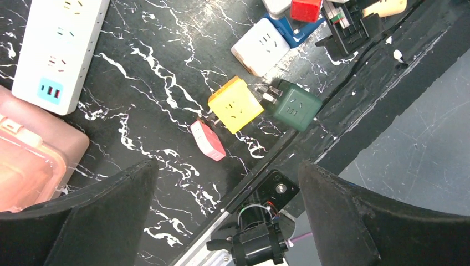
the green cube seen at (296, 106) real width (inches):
2.4
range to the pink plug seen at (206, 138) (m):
0.348
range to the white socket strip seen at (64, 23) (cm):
32.2
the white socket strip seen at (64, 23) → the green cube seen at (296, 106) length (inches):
13.5
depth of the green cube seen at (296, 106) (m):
0.350
